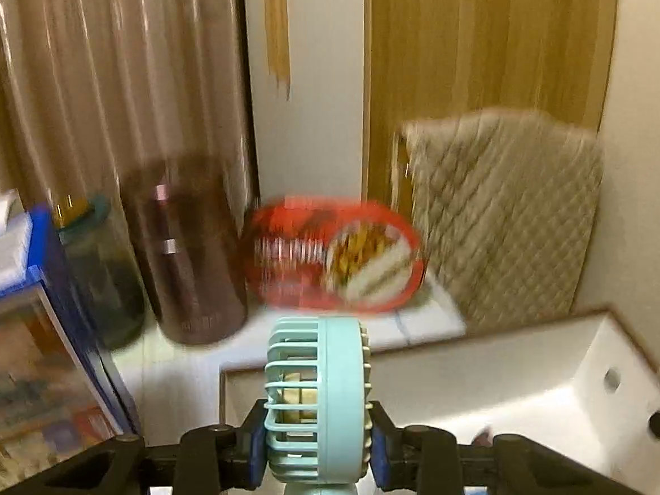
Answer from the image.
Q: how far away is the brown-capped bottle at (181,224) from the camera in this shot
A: 37.8cm
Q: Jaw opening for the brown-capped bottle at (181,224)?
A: 10.8cm
